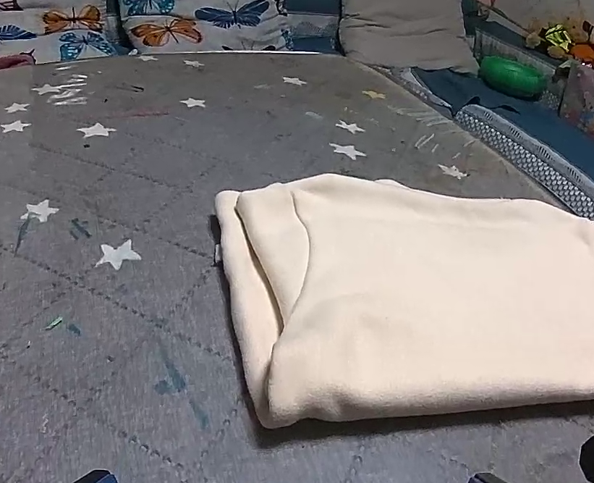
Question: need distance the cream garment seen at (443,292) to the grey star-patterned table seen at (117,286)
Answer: 15.9 cm

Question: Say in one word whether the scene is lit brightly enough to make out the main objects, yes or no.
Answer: Yes

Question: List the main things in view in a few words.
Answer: Folded cream fabric, grey star-patterned surface, cushions, green object

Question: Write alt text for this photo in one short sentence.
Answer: A folded cream cloth item lies on a grey surface with white stars, with butterfly-print fabric behind it.

